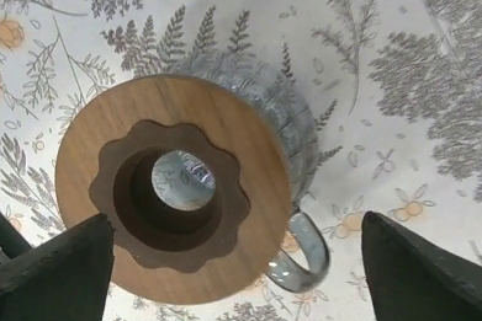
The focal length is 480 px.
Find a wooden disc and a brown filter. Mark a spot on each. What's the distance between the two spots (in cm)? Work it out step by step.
Wooden disc: pixel (168, 101), depth ≈ 18.5 cm
Brown filter: pixel (176, 256), depth ≈ 20.3 cm
Offset across the image ≈ 6.3 cm
Depth offset = 20.3 − 18.5 = 1.8 cm
Straight-line distance = √(offset across the image² + depth offset²) = √(6.3² + 1.8²) = 6.6 cm
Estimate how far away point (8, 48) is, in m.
0.305
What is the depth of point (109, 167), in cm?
19.7
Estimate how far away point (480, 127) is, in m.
0.272
